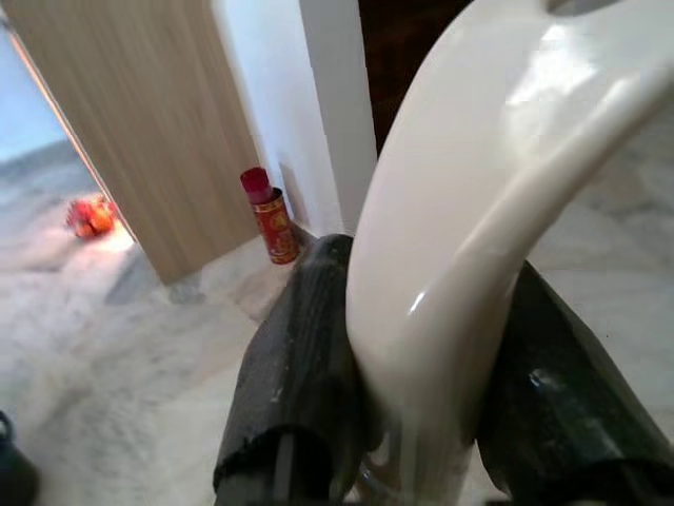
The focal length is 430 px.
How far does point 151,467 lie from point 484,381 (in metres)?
1.019

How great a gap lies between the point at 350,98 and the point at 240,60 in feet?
1.142

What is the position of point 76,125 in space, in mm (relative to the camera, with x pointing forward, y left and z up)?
(1023, 623, 285)

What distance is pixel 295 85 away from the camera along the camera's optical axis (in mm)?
949

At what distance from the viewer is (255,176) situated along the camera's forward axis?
1.185 m

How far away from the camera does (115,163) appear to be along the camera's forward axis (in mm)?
1111

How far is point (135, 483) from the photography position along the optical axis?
865mm

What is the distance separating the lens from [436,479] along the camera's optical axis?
0.226 ft

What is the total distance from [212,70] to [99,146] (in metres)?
0.351

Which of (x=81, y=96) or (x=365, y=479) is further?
(x=81, y=96)

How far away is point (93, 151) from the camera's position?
106.8 cm

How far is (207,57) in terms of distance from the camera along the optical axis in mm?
1126

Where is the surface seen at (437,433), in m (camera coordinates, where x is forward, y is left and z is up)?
(0.063, -0.015, -0.028)

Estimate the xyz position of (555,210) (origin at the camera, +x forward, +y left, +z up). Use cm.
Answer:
(6.9, -3.6, 0.6)

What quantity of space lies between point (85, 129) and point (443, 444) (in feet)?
3.930

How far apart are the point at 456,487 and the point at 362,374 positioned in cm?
3.1

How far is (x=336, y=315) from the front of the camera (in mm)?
63

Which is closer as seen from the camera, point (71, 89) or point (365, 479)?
point (365, 479)

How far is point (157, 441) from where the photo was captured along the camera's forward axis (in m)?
0.924

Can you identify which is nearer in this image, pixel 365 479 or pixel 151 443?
pixel 365 479

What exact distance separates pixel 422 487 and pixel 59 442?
3.855 ft
